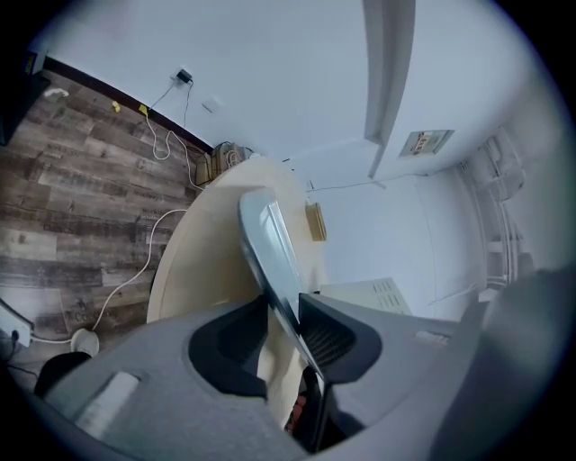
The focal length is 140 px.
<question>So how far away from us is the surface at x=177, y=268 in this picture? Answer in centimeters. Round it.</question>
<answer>9 centimeters</answer>
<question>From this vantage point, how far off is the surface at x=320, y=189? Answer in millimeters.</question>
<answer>1802 millimeters</answer>
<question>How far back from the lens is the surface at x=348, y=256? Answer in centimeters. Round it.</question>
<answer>163 centimeters</answer>
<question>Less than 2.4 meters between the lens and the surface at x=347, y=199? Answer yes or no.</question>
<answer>yes</answer>
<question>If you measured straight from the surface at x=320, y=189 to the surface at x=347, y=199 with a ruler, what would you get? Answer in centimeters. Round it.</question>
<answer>39 centimeters</answer>
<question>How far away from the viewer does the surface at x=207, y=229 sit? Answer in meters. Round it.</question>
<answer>0.12 meters</answer>
